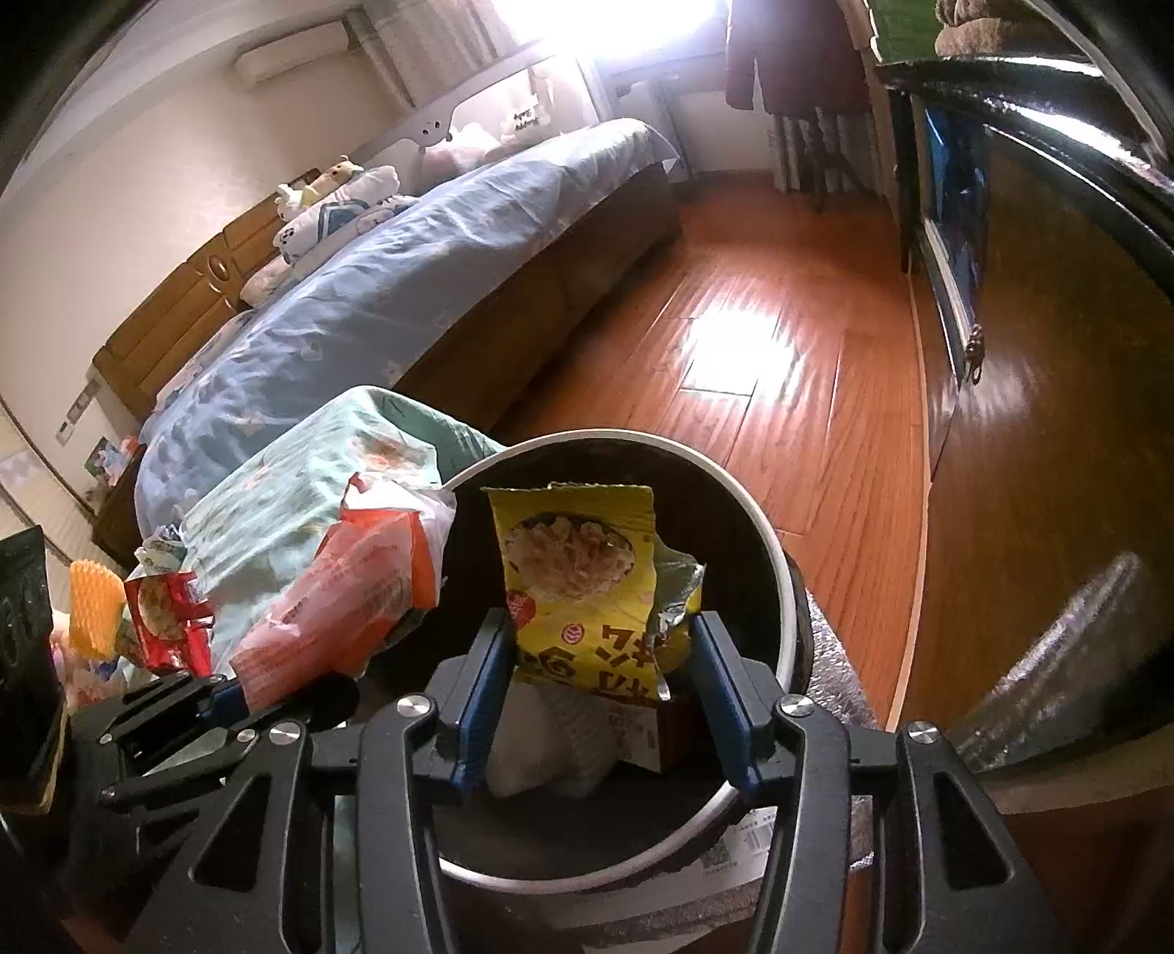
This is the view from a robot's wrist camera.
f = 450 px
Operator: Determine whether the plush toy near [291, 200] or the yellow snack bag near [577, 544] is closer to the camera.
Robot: The yellow snack bag.
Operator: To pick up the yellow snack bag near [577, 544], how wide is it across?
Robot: 38 millimetres.
